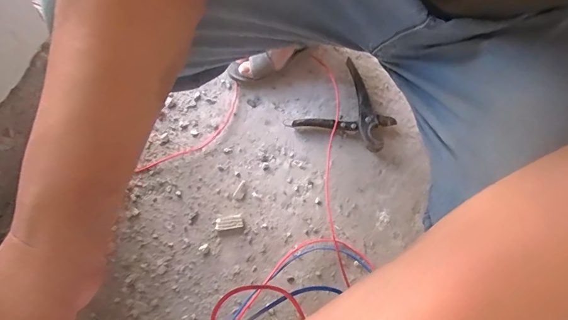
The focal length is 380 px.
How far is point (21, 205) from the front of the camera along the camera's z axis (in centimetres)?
19.9

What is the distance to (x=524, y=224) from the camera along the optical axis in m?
0.201

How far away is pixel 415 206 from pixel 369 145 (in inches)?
5.11

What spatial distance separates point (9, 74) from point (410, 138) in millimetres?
651

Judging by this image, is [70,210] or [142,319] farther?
[142,319]

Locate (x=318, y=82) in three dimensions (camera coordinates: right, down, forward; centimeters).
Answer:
(6.8, -15.1, 73.7)

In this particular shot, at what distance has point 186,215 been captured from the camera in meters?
0.633

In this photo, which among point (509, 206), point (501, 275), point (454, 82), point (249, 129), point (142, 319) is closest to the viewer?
point (501, 275)

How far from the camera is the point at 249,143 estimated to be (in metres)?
0.684

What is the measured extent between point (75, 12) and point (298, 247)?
18.52 inches

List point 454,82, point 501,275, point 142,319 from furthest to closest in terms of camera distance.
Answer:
point 142,319, point 454,82, point 501,275

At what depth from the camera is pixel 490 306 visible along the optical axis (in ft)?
0.602

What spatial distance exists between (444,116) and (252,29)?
205 millimetres

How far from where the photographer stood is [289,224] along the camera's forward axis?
2.090 ft

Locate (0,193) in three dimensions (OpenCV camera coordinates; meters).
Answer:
(-0.453, 0.054, 0.608)

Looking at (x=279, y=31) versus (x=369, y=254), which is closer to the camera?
(x=279, y=31)

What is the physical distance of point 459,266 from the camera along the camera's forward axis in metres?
0.199

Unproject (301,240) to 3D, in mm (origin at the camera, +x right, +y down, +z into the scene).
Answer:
(30, 133, 627)

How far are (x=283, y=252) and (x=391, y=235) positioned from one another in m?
0.185

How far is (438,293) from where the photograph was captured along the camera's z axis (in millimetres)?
192

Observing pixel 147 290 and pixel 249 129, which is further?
pixel 249 129

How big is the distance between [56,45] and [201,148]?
440 mm

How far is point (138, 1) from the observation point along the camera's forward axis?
23.8cm
